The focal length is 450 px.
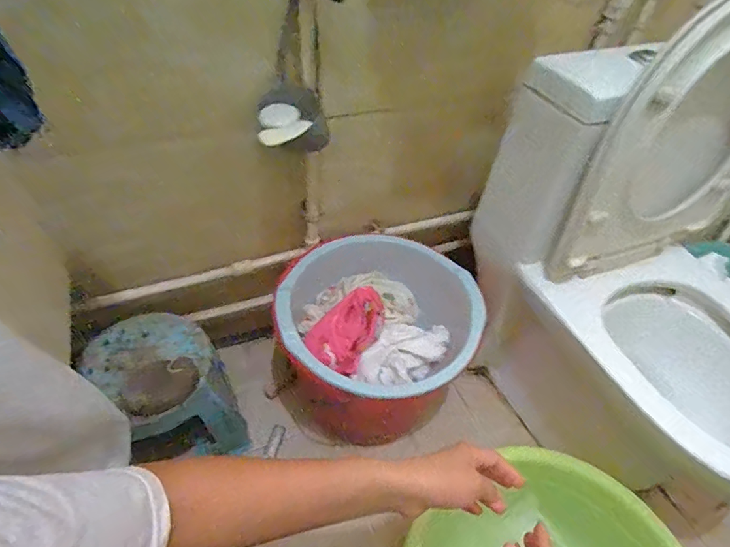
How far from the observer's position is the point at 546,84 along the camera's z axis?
658mm

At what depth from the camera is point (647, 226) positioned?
0.783 m

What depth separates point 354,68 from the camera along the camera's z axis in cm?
74.9

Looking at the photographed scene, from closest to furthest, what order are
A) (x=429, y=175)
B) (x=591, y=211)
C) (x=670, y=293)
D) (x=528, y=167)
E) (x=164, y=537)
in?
(x=164, y=537), (x=591, y=211), (x=528, y=167), (x=670, y=293), (x=429, y=175)

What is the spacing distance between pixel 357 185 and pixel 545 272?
1.337 ft

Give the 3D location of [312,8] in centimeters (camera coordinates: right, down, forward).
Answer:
(-6.9, -35.1, 59.6)

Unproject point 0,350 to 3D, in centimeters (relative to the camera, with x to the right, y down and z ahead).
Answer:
(-23.7, 5.0, 29.4)

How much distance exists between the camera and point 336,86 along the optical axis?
756 millimetres

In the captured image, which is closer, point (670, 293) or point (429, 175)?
point (670, 293)

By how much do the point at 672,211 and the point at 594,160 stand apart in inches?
9.17

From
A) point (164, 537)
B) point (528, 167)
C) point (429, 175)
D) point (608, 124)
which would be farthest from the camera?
point (429, 175)

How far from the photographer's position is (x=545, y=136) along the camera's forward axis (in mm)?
706

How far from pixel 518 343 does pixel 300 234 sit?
20.71 inches

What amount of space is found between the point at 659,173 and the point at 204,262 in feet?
2.772

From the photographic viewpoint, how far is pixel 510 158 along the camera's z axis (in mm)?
775

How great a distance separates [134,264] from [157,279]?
5.7 centimetres

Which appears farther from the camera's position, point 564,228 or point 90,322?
point 90,322

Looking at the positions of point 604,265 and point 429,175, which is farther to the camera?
point 429,175

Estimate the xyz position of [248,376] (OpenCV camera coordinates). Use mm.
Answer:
(-293, 258, 1130)

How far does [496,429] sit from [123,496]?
85.6 centimetres

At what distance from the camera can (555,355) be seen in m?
0.969

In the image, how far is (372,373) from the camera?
765 mm

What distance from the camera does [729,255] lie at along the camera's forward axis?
1.013 m
